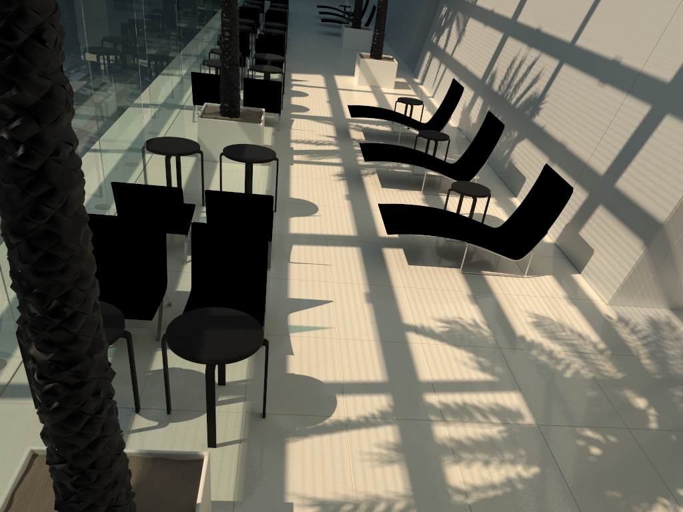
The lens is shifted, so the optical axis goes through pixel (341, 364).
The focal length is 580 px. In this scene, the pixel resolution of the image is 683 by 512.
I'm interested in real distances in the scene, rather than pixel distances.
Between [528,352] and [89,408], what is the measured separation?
15.3 feet

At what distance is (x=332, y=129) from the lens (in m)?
11.7

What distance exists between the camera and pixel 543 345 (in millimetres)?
5966

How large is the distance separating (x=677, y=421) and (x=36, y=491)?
507 cm

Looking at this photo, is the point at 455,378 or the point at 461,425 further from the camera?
the point at 455,378

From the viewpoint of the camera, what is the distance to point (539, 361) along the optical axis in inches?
225

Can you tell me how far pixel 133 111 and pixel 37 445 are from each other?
13.3ft

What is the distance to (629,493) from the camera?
4.39 metres

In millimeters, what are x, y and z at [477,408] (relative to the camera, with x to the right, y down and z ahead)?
(1176, 381, 5014)

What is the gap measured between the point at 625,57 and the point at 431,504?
22.5ft

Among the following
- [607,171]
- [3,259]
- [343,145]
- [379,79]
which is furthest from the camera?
[379,79]

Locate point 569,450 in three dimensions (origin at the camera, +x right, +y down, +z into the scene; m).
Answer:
(1.84, 0.70, 4.71)

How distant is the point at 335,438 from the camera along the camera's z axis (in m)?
4.51

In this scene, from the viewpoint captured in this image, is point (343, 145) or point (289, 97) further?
point (289, 97)

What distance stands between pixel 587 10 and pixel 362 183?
13.9 ft

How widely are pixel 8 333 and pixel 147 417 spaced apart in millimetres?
1286

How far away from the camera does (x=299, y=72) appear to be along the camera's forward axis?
16.1 meters

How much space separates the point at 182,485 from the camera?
321 centimetres

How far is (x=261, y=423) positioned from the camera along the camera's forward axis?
14.9 feet

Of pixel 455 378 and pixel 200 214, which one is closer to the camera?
pixel 455 378

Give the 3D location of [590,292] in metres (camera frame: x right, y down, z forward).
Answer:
(3.03, -0.88, 7.08)

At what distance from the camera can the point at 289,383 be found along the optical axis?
16.4 ft

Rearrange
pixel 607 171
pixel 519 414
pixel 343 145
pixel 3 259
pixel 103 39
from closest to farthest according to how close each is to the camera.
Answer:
pixel 3 259 → pixel 519 414 → pixel 103 39 → pixel 607 171 → pixel 343 145
